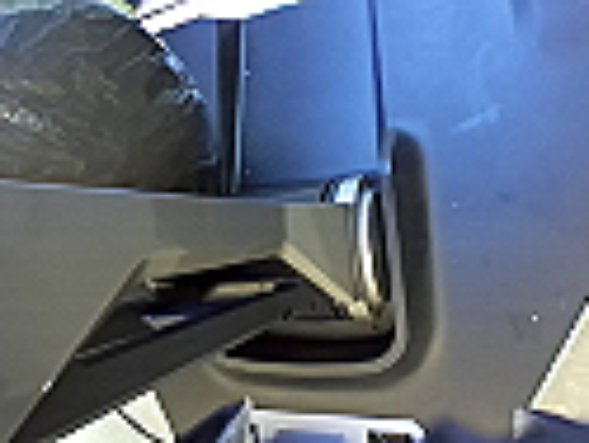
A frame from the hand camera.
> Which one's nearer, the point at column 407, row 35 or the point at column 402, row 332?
the point at column 402, row 332
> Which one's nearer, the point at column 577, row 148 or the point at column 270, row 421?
the point at column 577, row 148
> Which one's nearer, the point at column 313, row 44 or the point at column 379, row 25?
the point at column 379, row 25
